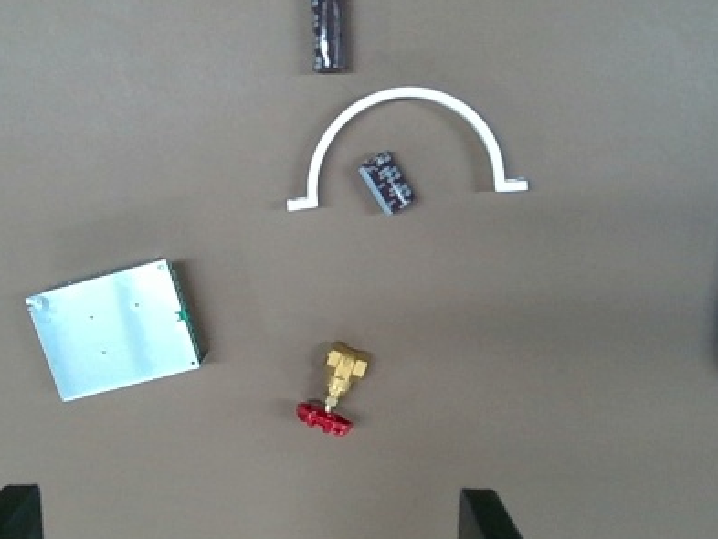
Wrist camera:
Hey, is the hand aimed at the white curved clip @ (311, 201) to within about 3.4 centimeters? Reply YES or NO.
NO
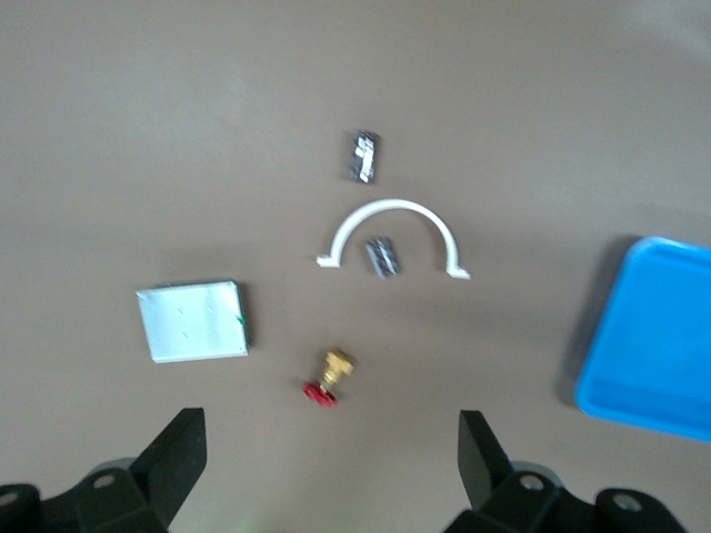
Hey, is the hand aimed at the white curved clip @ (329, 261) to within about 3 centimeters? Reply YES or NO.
NO
